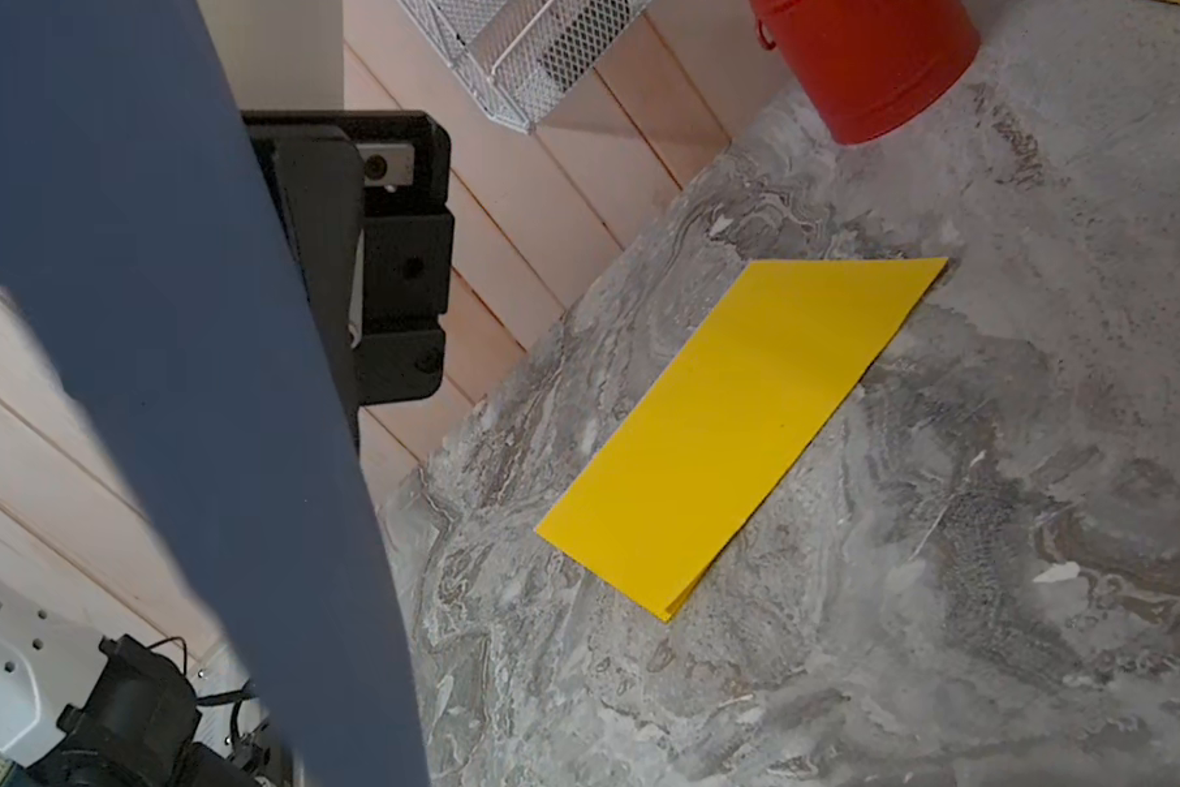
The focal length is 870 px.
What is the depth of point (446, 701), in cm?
50.8
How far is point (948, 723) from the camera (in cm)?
28.0
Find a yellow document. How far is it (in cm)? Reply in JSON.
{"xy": [680, 476], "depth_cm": 46.8}
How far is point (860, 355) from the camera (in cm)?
42.0
